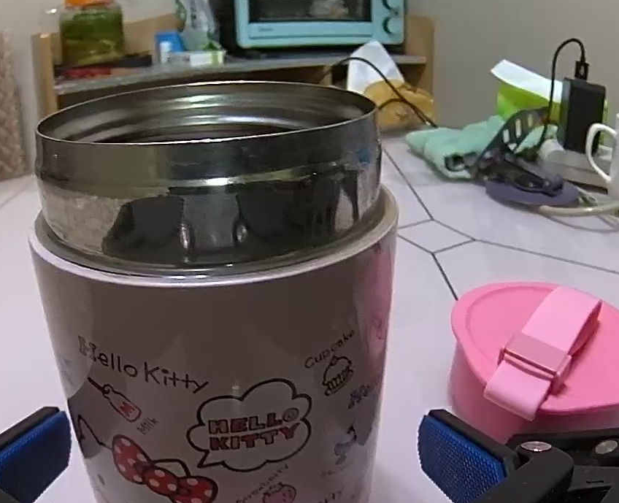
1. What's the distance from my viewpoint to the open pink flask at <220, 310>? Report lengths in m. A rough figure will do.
0.09 m
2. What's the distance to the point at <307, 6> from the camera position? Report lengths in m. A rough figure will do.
1.19 m
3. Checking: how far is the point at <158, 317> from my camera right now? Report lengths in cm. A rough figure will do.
9 cm
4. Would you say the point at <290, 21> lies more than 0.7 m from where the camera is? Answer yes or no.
Yes
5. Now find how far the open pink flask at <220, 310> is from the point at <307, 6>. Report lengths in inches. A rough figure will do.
49 in
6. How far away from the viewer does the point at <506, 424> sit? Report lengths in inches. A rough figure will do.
7 in
